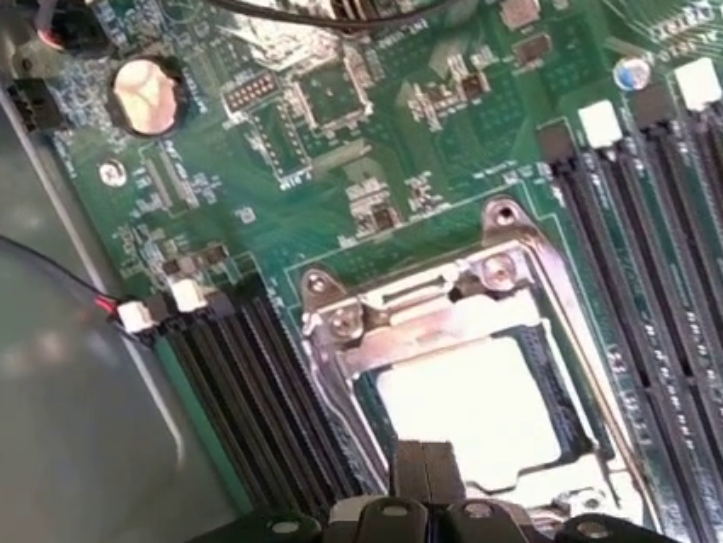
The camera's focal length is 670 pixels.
Query: Assess if the motherboard at pixel (473, 87) is at a larger distance from the camera than pixel (295, 295).
[a] Yes
[b] No
Result: b
Query: What's the straight distance from pixel (558, 356) over to the motherboard at pixel (473, 87)?
[a] 1.6 cm
[b] 15.2 cm
[c] 3.4 cm
[d] 7.2 cm
Result: d
Query: When you look at this picture and think about how far things are from the camera, which would you say is nearer, pixel (558, 356) or pixel (288, 380)?
[a] pixel (558, 356)
[b] pixel (288, 380)
Result: a
Query: Which is the far one, pixel (669, 342) or pixel (267, 458)?
[a] pixel (669, 342)
[b] pixel (267, 458)
Result: b
Query: Can you measure pixel (267, 458) to pixel (487, 36)?
[a] 14.1 cm
[b] 26.4 cm
Result: a
Query: Where along the depth axis is pixel (283, 184), counting from the camera?
[a] 30.2 cm
[b] 78.5 cm
[c] 48.7 cm
[d] 18.7 cm
Result: d
Query: Taking depth into account, what's the distance between pixel (288, 380) and pixel (295, 295)?
[a] 2.7 cm
[b] 4.4 cm
Result: a
Query: depth from camera for pixel (487, 36)
[a] 9.1 cm
[b] 28.1 cm
[c] 49.3 cm
[d] 16.0 cm
Result: d
